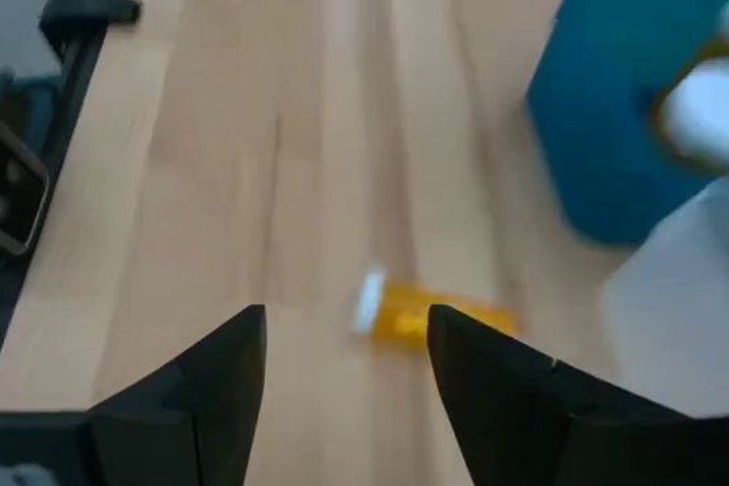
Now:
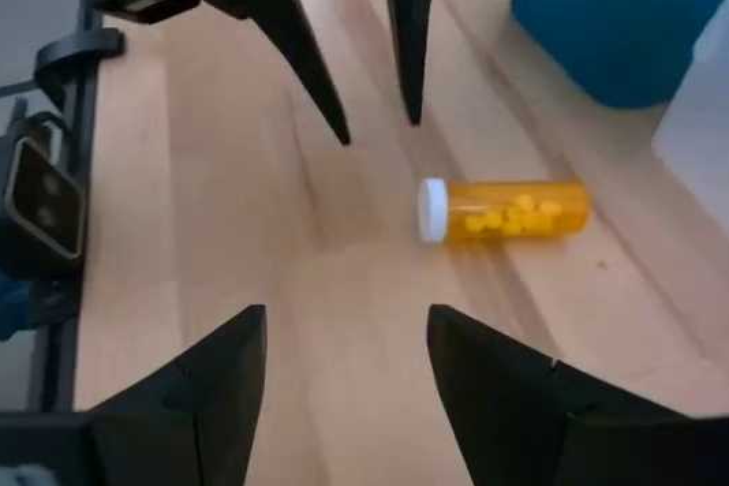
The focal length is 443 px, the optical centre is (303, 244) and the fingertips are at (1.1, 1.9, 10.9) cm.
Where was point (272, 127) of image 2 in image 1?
[253, 158]
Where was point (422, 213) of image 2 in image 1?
[357, 301]
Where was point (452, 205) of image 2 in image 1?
[386, 302]
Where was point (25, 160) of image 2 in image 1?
out of view
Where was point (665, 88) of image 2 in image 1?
[639, 231]
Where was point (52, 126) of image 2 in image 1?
[38, 94]
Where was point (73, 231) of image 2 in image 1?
[28, 219]
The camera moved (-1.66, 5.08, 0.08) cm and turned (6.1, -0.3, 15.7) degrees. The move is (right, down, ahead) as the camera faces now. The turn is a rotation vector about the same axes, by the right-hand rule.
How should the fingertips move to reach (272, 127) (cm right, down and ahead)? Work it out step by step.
In image 1: (253, 158)
Lens distortion: small
Corrected for the turn = (253, 158) rotated by (-6.1, 0.3, -15.7) degrees = (241, 222)
Parallax in y = 222 - 127 = 95 px
Pixels from centre = 222 - 244 = -22 px
Depth = (focal length × move down - pixels from centre × move ahead) / parallax = (443 × 5.08 - (-22) × 0.08) / 95 = (2250.44 - (-1.76)) / 95 = 2252.2 / 95 = 23.7 cm
Right of the camera = (x - centre x) × depth / focal length = (272 - 303) × 23.7 / 443 = -1.7 cm
Down from the camera = (y - centre y) × depth / focal length = (127 - 244) × 23.7 / 443 = -6.3 cm
Offset = (right, down, depth) - fingertips = (-1.7, -6.3, 23.7) - (1.1, 1.9, 10.9) = (-2.8, -8.2, 12.8) cm
Between the fingers? no
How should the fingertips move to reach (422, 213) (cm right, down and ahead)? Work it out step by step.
In image 1: (357, 301)
Lens distortion: small
Corrected for the turn = (357, 301) rotated by (-6.1, 0.3, -15.7) degrees = (380, 332)
Parallax in y = 332 - 213 = 119 px
Pixels from centre = 332 - 244 = 88 px
Depth = (focal length × move down - pixels from centre × move ahead) / parallax = (443 × 5.08 - 88 × 0.08) / 119 = (2250.44 - 7.04) / 119 = 2243.4 / 119 = 18.9 cm
Right of the camera = (x - centre x) × depth / focal length = (422 - 303) × 18.9 / 443 = 5.1 cm
Down from the camera = (y - centre y) × depth / focal length = (213 - 244) × 18.9 / 443 = -1.3 cm
Offset = (right, down, depth) - fingertips = (5.1, -1.3, 18.9) - (1.1, 1.9, 10.9) = (4.0, -3.2, 8.0) cm
Between the fingers? no
